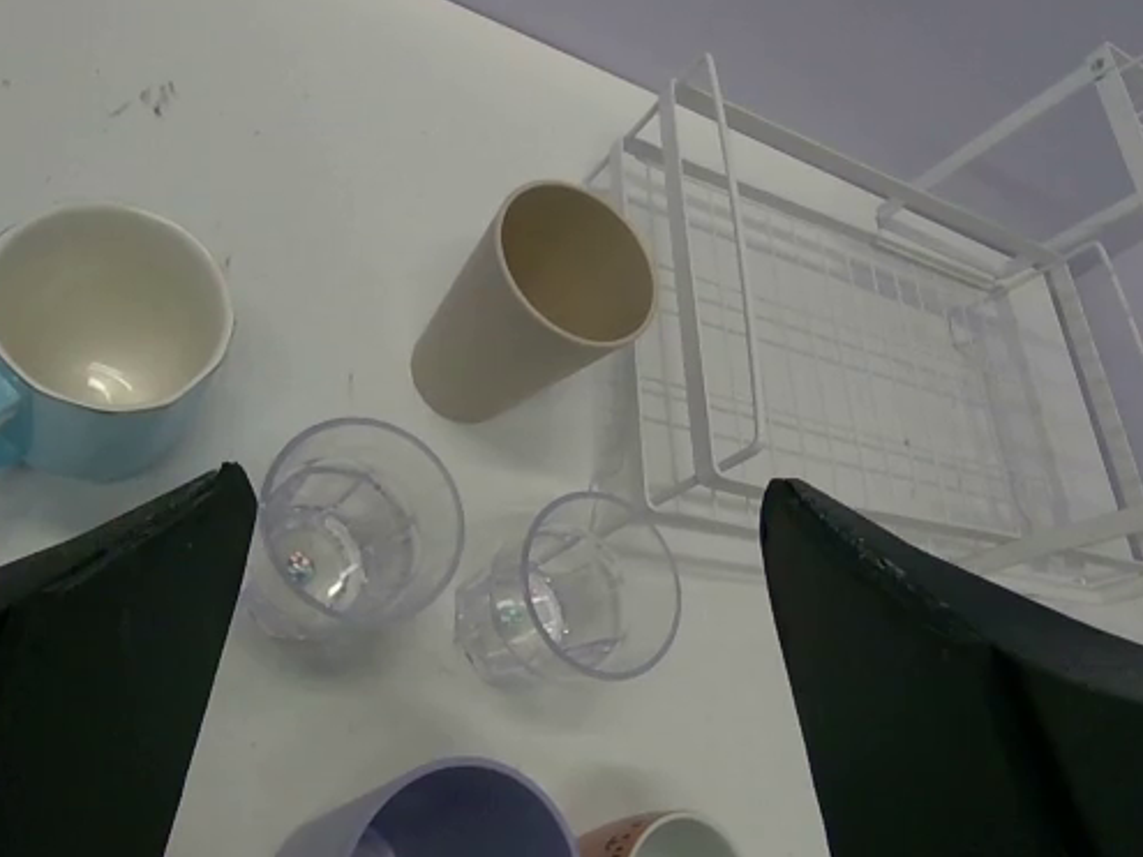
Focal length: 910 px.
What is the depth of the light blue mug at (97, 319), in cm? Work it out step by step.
Real span ≈ 10.5 cm
Edge pixels: (25, 464), (151, 215)
Apparent span = √((151 - 25)² + (464 - 215)²) = 279 px
Distance = focal length · real span / apparent span = 910 · 10.5 / 279 = 34.2 cm
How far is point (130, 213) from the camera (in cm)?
32.7
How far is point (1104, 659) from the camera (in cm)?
7.7
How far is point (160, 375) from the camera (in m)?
0.381
